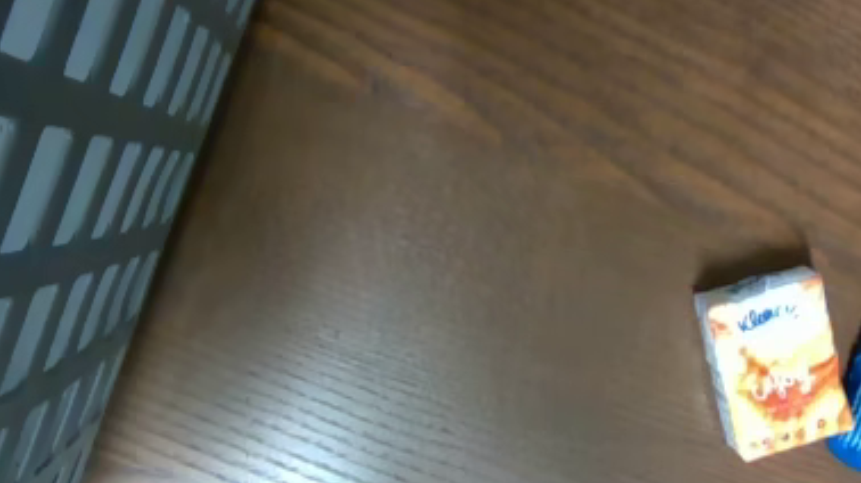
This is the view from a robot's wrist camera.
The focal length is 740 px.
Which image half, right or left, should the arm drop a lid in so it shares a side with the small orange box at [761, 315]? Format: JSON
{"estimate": "right"}
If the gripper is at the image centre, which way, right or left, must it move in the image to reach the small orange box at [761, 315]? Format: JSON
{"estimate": "right"}
